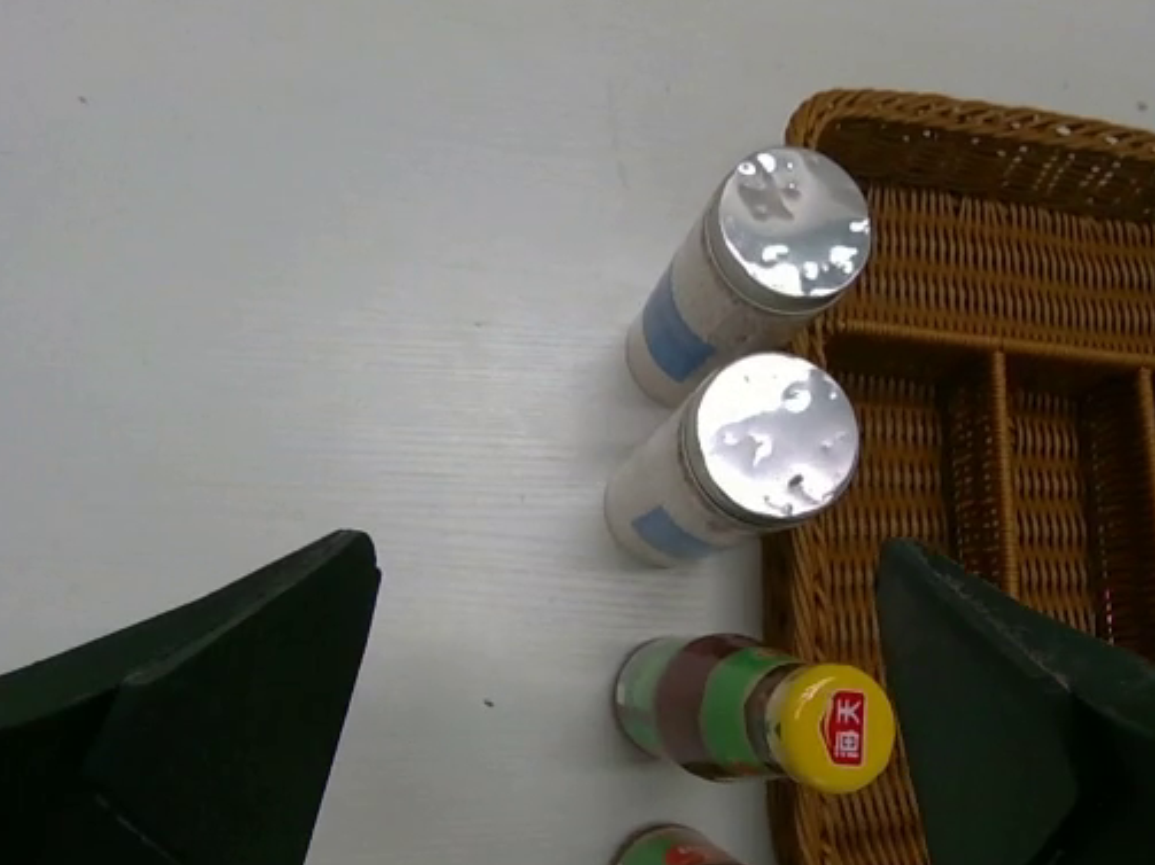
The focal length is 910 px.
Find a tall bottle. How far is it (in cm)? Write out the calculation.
Pixel: (724, 707)
Opposite edges: (747, 776), (762, 648)
Apparent span = sqrt((762 - 747)**2 + (776 - 648)**2) = 129 px
Actual span ~ 3.8 cm
Depth = focal length * actual span / apparent span = 910 * 3.8 / 129 = 26.8 cm
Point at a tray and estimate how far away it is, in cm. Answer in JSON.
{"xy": [1091, 469], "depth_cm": 48.2}
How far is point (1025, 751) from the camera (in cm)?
8.9
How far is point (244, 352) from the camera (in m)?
0.402
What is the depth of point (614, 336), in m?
0.444
